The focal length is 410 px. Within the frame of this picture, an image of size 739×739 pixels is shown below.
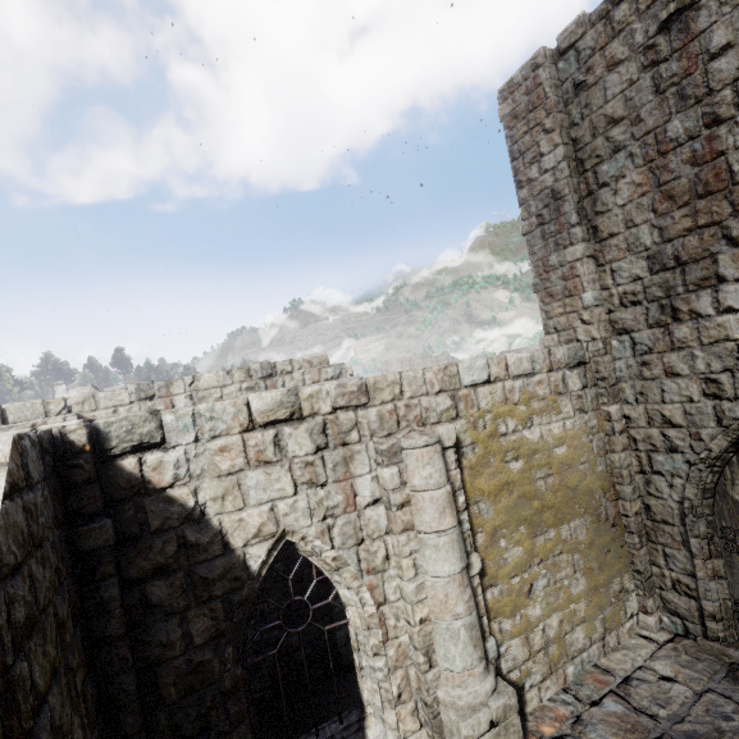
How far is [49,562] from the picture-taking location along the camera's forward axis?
336 centimetres

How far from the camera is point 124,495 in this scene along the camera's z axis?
4558mm

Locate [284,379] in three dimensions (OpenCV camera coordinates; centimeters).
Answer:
(-201, 27, 973)

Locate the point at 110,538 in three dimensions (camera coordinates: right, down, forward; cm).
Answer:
(-270, 177, 421)

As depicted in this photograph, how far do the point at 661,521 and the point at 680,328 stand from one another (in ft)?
12.5

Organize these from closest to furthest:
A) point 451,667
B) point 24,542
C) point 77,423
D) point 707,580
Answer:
point 24,542
point 77,423
point 451,667
point 707,580

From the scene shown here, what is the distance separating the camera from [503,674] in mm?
6532

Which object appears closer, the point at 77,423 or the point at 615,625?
the point at 77,423

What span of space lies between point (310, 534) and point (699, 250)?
766cm

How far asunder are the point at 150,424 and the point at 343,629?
7.47 metres

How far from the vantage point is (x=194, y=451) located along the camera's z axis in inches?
194

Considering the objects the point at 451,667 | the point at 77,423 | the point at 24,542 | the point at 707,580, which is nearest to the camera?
the point at 24,542

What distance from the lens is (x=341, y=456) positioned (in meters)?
5.75

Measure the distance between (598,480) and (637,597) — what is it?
8.65 ft

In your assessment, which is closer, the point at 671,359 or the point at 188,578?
the point at 188,578

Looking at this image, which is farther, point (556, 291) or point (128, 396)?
point (556, 291)

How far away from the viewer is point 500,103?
31.3ft

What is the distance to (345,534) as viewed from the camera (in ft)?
18.5

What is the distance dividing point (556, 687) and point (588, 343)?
641 centimetres

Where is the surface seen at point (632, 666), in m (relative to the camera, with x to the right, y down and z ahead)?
(4.81, 5.46, 7.28)

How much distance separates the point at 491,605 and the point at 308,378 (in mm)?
5918

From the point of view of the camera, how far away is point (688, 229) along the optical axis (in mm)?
6958

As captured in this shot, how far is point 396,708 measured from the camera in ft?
18.5
